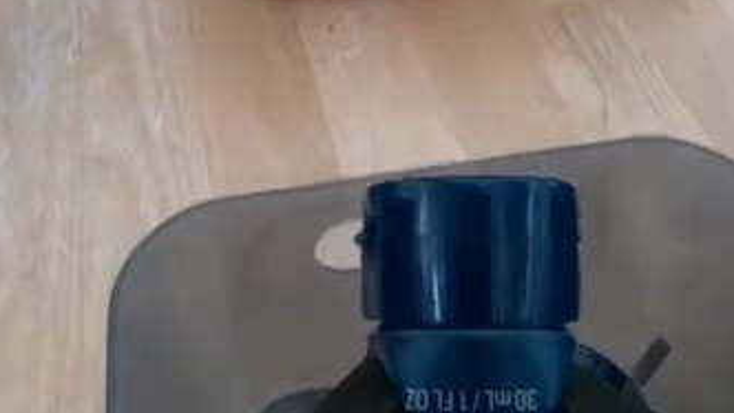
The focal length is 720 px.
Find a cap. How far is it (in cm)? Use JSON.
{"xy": [472, 257], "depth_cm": 8.3}
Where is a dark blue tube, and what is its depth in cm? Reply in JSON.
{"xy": [472, 321], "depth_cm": 8.3}
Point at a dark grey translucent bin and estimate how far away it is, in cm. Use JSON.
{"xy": [233, 268], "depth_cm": 17.7}
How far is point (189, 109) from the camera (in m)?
0.28
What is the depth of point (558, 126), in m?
0.27
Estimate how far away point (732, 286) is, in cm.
20.9
